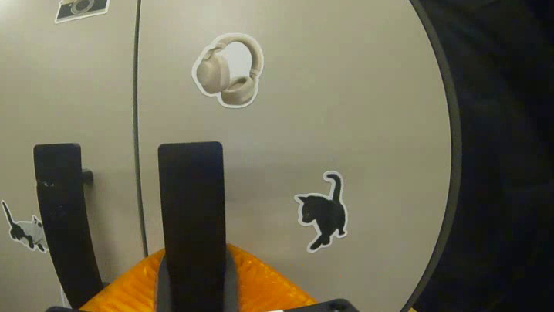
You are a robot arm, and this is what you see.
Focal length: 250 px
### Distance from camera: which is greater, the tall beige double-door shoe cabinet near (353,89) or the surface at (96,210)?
That would be the tall beige double-door shoe cabinet near (353,89).

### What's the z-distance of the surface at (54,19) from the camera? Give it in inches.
Approximately 4.1 inches.

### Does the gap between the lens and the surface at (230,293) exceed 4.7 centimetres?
yes

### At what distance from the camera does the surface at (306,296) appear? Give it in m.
It's about 0.089 metres away.

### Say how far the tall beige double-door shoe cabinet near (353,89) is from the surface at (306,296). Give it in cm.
About 14.3 centimetres.

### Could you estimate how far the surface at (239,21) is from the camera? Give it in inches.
I'd estimate 5.6 inches.

